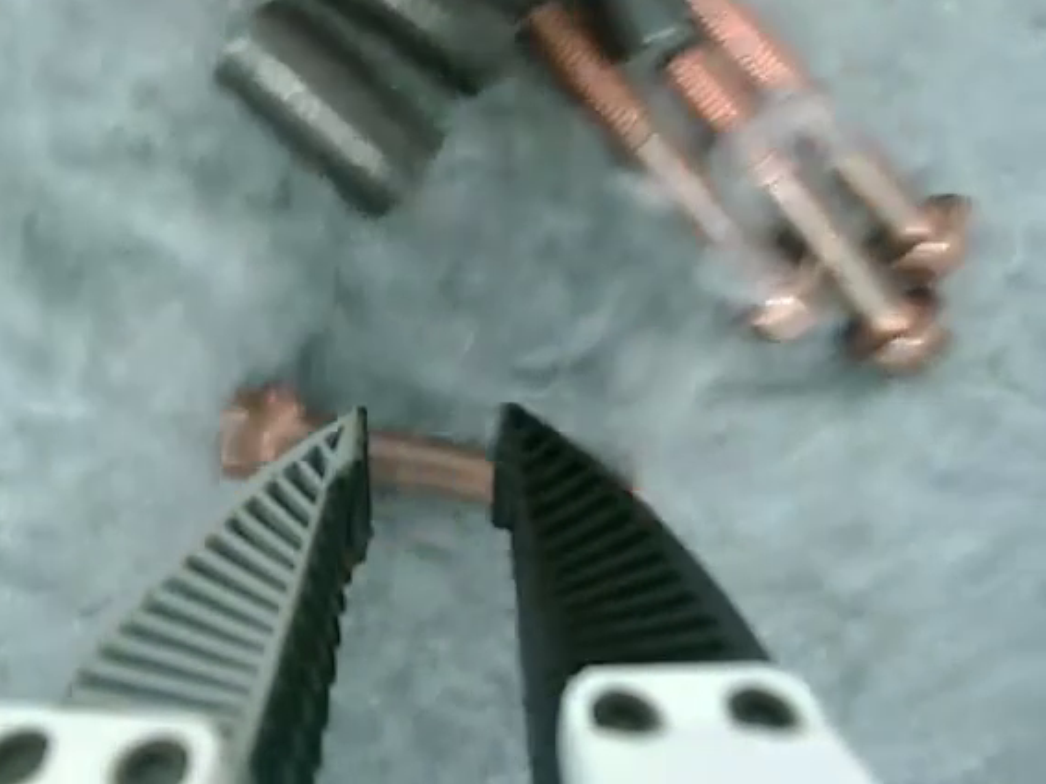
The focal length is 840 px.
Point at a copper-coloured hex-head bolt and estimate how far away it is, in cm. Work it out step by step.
Location: (784, 316)
Endpoints: (551, 3), (805, 332)
Apparent size = √((805 − 551)² + (332 − 3)²) = 416 px
Physical size ≈ 7.0 cm
Distance = focal length × physical size ÷ apparent size = 840 × 7.0 ÷ 416 = 14.1 cm
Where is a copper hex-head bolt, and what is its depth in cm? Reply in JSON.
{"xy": [925, 231], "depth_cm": 14.9}
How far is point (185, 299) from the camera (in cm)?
13.2
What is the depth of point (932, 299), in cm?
15.2
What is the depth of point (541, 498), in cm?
10.8
